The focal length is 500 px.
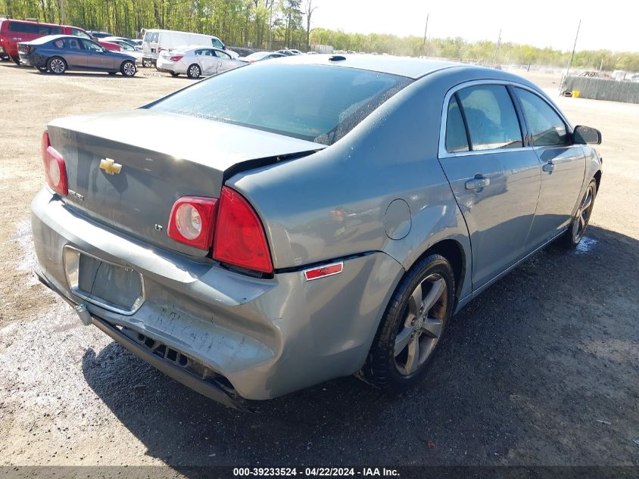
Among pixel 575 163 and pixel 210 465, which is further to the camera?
pixel 575 163

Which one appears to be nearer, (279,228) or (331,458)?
(279,228)

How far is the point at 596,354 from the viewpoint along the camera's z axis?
3256 millimetres

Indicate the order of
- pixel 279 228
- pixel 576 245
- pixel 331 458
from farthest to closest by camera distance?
pixel 576 245 → pixel 331 458 → pixel 279 228

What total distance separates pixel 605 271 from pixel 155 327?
167 inches

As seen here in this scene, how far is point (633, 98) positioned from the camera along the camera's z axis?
31938 mm

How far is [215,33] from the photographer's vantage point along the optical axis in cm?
6426

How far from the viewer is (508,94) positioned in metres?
3.42

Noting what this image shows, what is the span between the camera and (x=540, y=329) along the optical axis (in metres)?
3.51

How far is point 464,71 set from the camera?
119 inches

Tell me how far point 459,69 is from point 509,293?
6.33ft

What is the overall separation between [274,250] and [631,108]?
31.6m

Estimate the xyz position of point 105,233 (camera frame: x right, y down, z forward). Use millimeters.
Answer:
(-949, -27, 2216)

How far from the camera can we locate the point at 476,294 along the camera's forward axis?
323cm

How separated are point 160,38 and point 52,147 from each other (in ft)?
96.6

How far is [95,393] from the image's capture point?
2.54 m

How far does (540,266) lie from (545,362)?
177 centimetres

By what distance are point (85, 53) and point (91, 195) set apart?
2218 cm

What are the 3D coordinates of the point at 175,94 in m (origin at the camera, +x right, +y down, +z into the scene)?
(-0.94, -0.95, 3.25)

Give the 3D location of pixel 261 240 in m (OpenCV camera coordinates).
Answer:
(-0.21, 0.00, 1.82)

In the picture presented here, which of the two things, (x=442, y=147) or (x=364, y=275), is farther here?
(x=442, y=147)

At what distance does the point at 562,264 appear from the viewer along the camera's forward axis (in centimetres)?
476

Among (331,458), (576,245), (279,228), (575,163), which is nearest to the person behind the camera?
(279,228)
